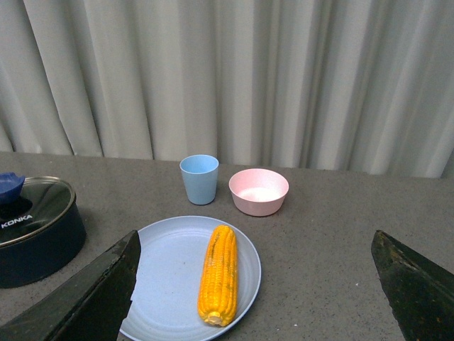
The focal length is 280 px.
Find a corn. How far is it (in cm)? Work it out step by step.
Pixel: (218, 294)
Opposite edges: (202, 274), (237, 276)
Size in pixels = √((237 − 202)² + (276 − 274)²) = 35 px
Actual size ≈ 4.6 cm
Distance from the camera = focal length × actual size / size in pixels = 280 × 4.6 / 35 = 36.8 cm
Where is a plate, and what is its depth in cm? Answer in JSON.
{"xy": [163, 314], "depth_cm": 36.5}
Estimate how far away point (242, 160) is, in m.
0.73
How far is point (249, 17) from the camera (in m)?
0.56
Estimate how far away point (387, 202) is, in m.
0.58
